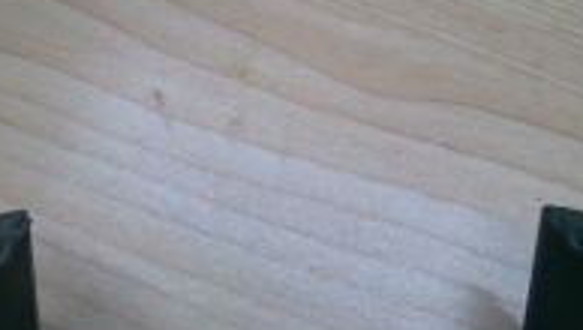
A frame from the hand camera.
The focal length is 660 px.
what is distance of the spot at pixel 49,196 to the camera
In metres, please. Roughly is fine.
0.11
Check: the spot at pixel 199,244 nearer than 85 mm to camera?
nope
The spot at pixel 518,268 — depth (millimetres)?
113
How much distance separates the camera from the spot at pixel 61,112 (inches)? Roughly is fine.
5
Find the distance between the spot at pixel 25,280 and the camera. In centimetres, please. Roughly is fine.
8
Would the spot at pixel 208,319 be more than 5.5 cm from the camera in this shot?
yep
